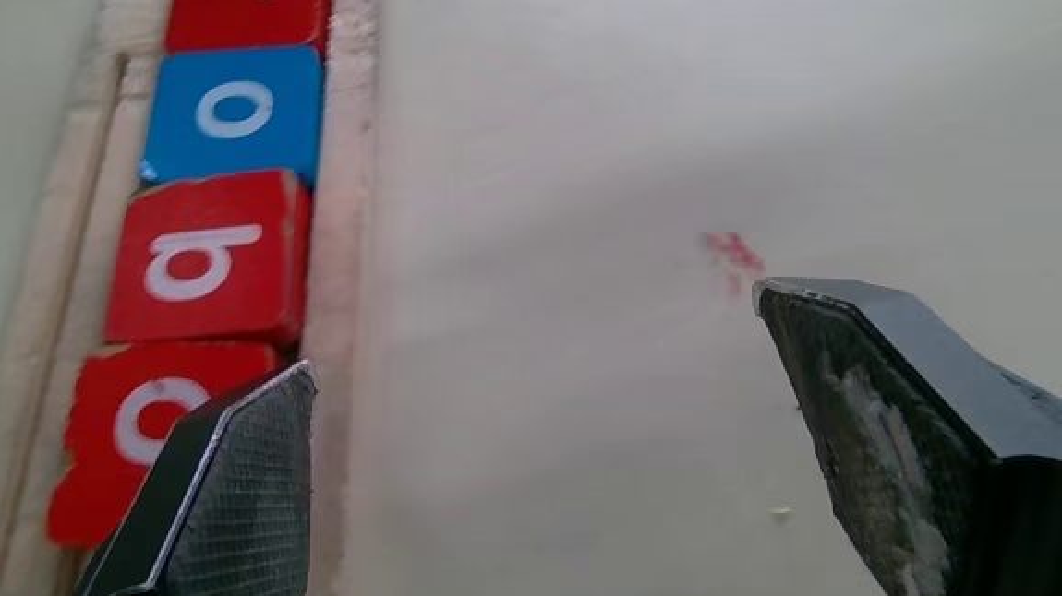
Does the red block at [209, 248] fall inside the right half of the frame?
Answer:
no
In a Cartesian frame with y pointing up over the image, would subtracting the y of the blue block at [235, 109] from the y of the red block at [209, 248] give a negative or positive number?
Answer:
negative
Viewing this photo on a small screen that starts at the top and scrolls down, which of the red block at [209, 248] or the blue block at [235, 109] comes into view first?
Answer:
the blue block
